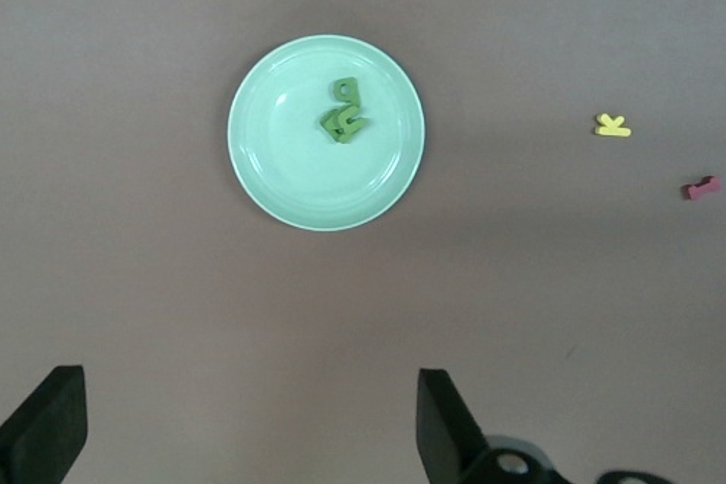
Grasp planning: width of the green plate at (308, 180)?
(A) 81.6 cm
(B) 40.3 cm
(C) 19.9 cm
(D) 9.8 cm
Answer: (C)
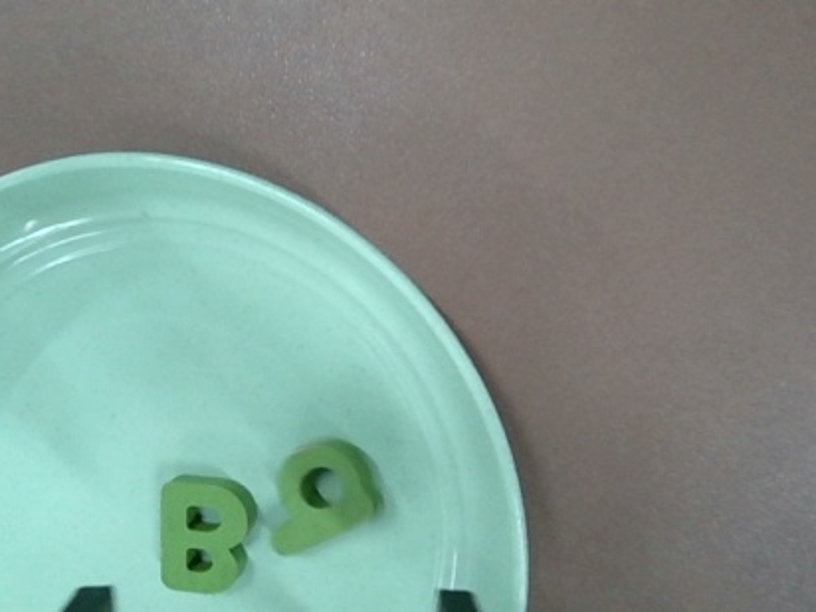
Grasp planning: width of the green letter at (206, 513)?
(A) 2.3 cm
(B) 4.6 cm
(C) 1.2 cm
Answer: (A)
